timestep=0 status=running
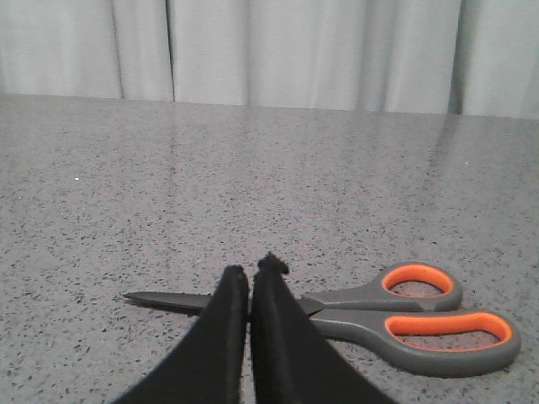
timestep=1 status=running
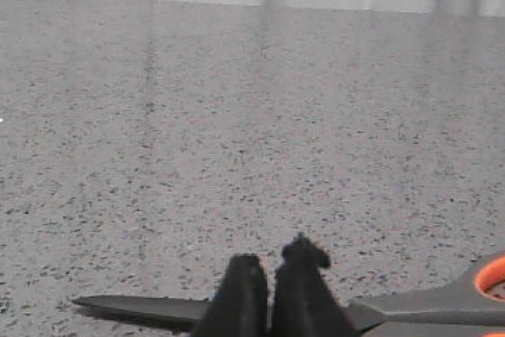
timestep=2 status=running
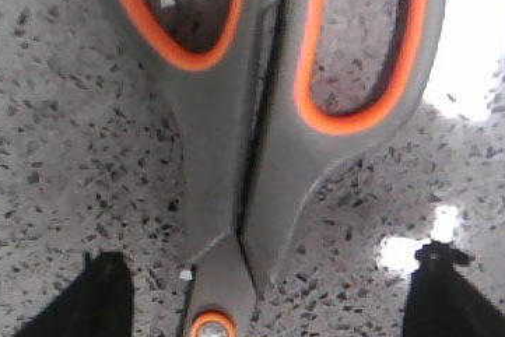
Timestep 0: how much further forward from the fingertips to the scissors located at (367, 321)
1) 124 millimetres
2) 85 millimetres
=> 2)
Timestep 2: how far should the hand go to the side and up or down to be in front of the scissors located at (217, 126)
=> left: 11 millimetres and up: 15 millimetres
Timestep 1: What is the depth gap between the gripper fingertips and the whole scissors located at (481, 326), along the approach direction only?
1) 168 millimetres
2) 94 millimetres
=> 2)
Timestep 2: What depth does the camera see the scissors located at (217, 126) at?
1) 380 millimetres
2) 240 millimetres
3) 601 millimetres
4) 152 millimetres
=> 4)
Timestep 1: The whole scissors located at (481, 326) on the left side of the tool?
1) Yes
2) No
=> 2)
